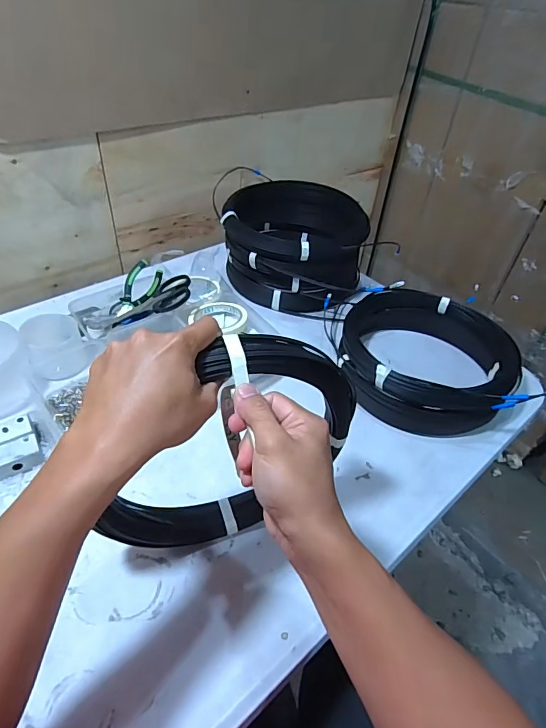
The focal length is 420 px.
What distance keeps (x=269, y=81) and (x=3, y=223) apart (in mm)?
673

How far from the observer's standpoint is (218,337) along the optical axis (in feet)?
1.160

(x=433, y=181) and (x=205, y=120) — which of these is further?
(x=433, y=181)

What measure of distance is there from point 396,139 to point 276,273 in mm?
917

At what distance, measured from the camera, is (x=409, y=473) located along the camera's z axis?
0.601 metres

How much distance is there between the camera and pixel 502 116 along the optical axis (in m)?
1.110

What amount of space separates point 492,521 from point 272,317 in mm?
1012

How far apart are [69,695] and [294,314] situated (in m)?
0.651

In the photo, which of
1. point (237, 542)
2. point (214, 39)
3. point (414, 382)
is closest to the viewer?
point (237, 542)

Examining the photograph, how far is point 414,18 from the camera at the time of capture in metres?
1.154

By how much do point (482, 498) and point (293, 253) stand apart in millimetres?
1082

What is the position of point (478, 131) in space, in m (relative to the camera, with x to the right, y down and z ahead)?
(0.570, -0.643, 1.173)

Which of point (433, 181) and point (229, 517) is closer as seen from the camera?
point (229, 517)

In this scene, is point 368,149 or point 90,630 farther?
point 368,149

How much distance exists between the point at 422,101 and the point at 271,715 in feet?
5.353

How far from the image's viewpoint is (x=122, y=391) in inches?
11.59

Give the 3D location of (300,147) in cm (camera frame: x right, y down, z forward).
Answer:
(7.5, -60.2, 117.7)

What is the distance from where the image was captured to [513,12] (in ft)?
3.288

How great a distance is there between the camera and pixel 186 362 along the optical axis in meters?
0.316

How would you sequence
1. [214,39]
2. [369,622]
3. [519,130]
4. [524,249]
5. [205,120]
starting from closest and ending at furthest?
[369,622]
[214,39]
[205,120]
[519,130]
[524,249]

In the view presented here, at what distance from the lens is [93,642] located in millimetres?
427

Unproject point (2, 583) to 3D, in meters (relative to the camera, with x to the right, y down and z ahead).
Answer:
(-0.154, 0.125, 0.241)

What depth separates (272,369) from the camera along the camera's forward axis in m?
0.388
